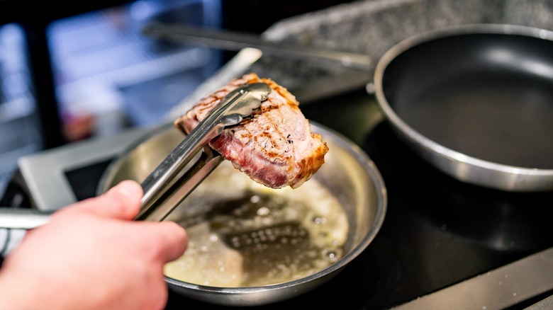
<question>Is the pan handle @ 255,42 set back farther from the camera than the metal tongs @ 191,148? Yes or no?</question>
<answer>yes</answer>
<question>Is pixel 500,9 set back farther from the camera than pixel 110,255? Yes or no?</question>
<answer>yes</answer>
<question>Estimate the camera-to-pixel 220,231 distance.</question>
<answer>about 643 mm</answer>
